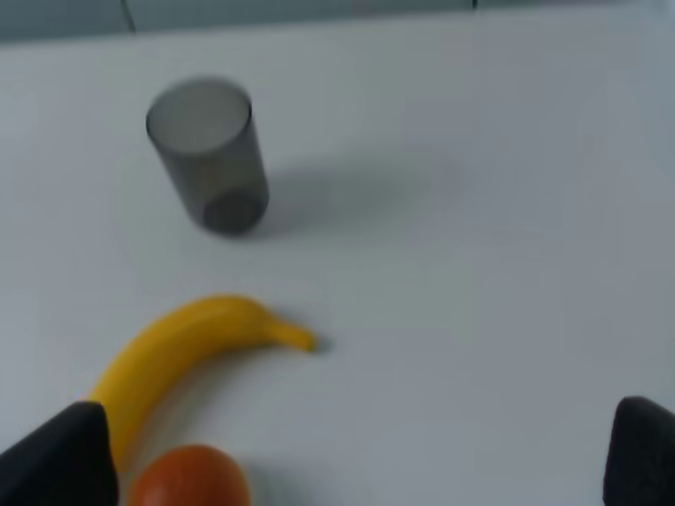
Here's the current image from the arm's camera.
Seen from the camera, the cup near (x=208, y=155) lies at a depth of 401 mm.
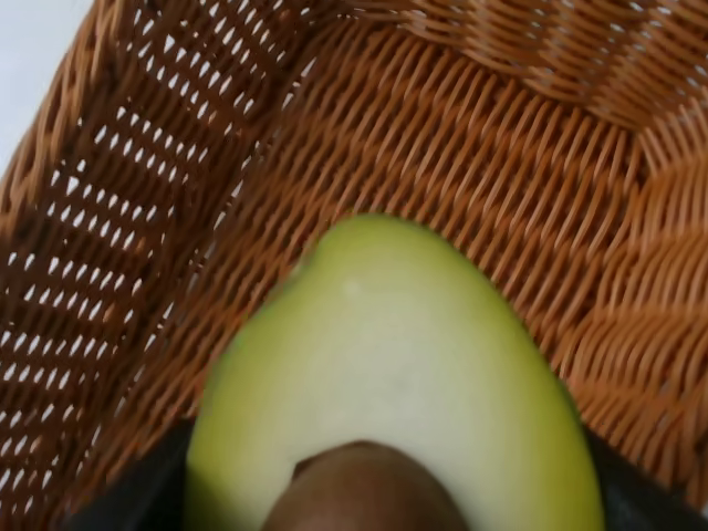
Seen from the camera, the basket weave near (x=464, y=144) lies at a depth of 225 mm.
